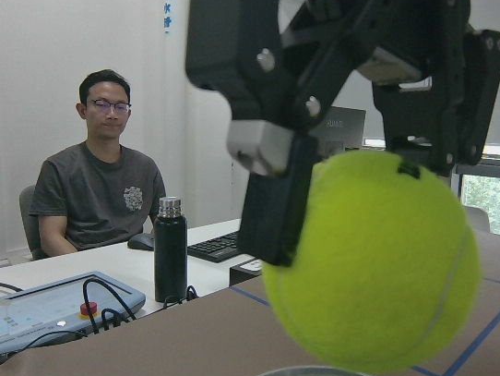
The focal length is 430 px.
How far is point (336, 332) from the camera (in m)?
0.13
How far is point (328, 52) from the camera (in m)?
0.12
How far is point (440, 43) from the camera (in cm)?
15.0
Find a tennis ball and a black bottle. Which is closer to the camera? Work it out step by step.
Tennis ball: at (374, 295), depth ≈ 12.2 cm
Black bottle: at (171, 222), depth ≈ 91.7 cm
Compare the depths: 12.2 < 91.7
Answer: tennis ball
